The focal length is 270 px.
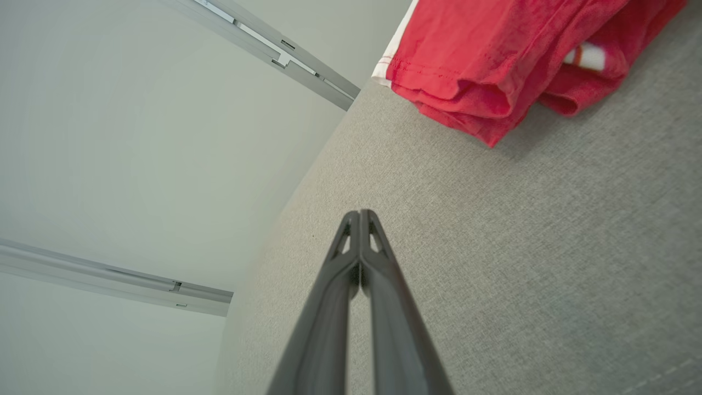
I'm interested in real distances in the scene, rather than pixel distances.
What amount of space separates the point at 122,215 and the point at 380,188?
3.262 ft

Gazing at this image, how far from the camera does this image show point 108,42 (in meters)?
0.60

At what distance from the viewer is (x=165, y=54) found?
0.63m

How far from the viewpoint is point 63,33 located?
56.7 centimetres

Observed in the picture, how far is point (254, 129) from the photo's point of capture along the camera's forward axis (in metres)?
0.79

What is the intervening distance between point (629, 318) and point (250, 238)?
1055 mm

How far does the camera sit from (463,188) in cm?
19.6

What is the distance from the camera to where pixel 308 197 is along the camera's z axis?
0.45 m

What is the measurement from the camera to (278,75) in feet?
2.33

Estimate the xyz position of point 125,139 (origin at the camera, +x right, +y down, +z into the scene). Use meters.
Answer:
(-0.621, -0.157, 0.735)

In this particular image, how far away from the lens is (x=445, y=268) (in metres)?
0.19

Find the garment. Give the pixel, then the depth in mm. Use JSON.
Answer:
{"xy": [493, 61], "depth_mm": 126}

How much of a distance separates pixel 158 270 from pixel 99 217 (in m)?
0.30

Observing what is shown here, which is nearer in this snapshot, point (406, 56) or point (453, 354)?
point (453, 354)

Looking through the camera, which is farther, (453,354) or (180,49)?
(180,49)

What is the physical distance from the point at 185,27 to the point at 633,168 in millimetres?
800

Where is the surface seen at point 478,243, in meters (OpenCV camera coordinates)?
(0.084, 0.031, 0.176)

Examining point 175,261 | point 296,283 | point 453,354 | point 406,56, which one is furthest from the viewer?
point 175,261
